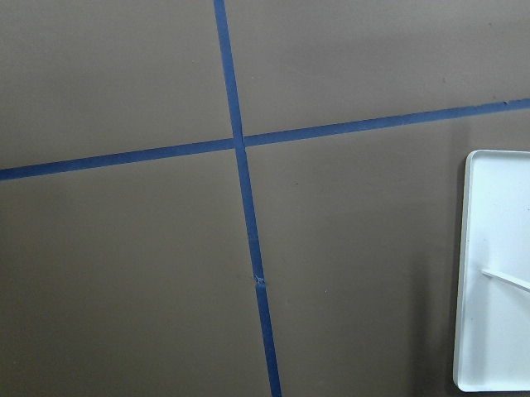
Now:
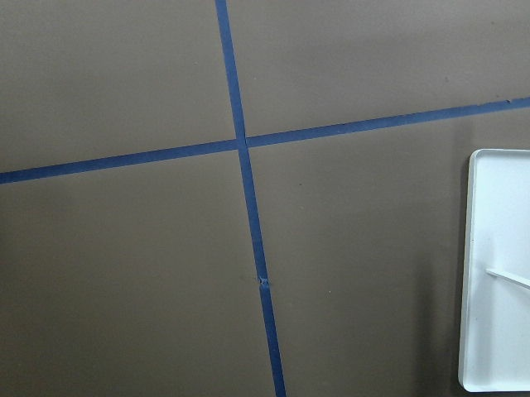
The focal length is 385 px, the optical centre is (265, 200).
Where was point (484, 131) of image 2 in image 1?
[481, 132]
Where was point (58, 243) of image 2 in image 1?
[53, 241]
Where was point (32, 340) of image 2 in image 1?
[27, 338]
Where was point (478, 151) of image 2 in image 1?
[474, 152]
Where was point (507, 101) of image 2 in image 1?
[504, 102]
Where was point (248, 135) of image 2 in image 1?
[245, 134]
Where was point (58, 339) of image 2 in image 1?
[53, 338]
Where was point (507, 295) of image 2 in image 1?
[502, 296]
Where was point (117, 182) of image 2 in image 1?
[113, 180]
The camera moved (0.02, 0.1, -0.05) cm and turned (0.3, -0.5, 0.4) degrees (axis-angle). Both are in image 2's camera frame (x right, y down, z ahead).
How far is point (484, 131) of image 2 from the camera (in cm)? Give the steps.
In image 1: (481, 132)
Lens distortion: small
Corrected for the turn = (481, 132) rotated by (-0.3, 0.5, -0.4) degrees = (485, 132)
Shift in x = 485 - 484 = 1 px, too small to triangulate
Depth by eye ≈ 37.7 cm
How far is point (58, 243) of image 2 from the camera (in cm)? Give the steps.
In image 1: (53, 241)
Lens distortion: small
Corrected for the turn = (53, 241) rotated by (-0.3, 0.5, -0.4) degrees = (58, 244)
Shift in y = 244 - 243 = 1 px, too small to triangulate
Depth by eye ≈ 35.7 cm
